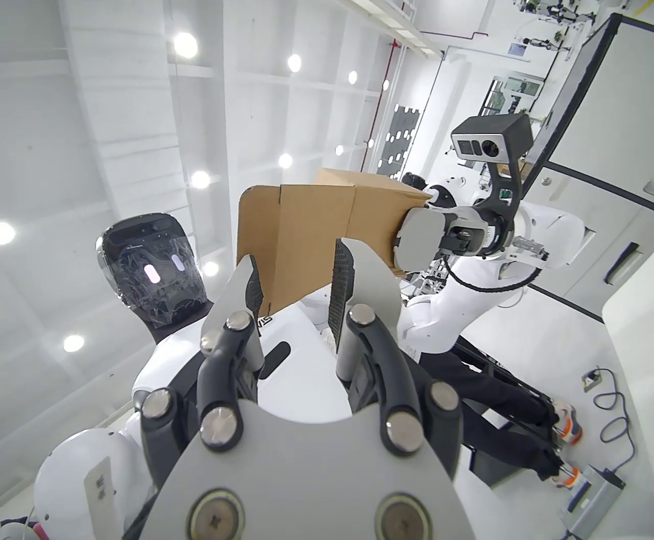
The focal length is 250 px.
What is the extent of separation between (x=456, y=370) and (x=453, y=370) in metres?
0.020

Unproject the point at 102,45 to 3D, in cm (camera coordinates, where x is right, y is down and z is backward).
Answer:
(-226.8, -232.4, -234.7)

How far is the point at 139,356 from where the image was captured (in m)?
4.379

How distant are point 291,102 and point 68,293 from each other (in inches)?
178.06

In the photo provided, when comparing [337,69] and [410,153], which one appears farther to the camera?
[410,153]

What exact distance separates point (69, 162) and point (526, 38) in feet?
25.568

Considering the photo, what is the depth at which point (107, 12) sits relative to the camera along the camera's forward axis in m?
2.219

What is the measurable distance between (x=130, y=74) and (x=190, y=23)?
112.5 centimetres

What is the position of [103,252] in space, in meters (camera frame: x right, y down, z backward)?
(-0.373, -0.021, -0.419)

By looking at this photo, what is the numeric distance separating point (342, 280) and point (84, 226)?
4327mm

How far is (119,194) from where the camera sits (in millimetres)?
3196

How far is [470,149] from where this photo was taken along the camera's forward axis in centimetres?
24.0

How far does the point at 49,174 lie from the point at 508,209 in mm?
4152

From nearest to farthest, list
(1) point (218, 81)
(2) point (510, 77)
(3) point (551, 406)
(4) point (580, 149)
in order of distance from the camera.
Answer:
1. (4) point (580, 149)
2. (3) point (551, 406)
3. (1) point (218, 81)
4. (2) point (510, 77)

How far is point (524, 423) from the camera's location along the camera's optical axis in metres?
1.258

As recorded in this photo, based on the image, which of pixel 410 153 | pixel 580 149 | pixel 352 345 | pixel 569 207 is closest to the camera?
pixel 352 345

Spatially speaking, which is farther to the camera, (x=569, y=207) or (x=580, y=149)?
(x=569, y=207)

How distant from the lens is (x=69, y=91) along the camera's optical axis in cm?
241.9

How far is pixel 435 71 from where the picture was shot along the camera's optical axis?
5.436m

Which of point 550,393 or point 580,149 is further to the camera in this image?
point 550,393

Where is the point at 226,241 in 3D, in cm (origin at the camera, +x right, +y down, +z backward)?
(-170.2, -41.5, -454.4)

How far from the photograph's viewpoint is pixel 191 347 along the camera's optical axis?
36.2 cm

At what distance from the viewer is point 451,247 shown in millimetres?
233
